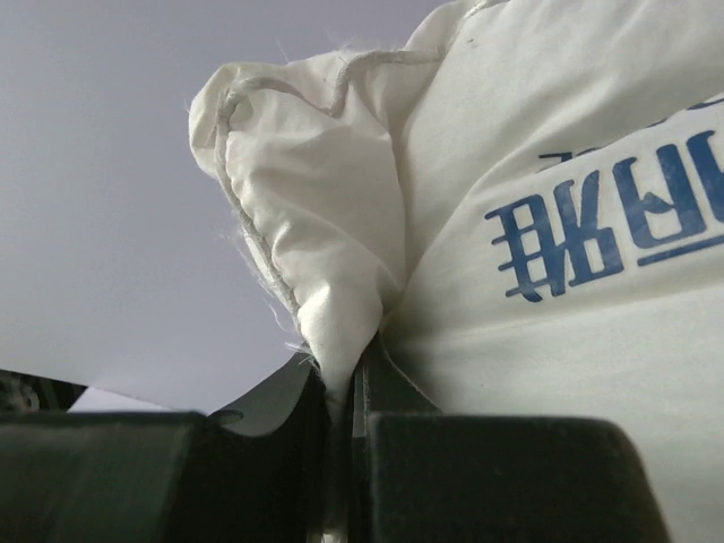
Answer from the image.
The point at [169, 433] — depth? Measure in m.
0.032 m.
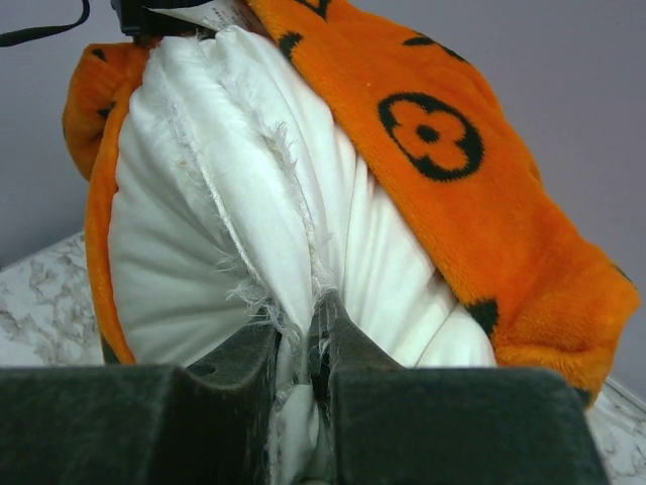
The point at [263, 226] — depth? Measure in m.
0.133 m.
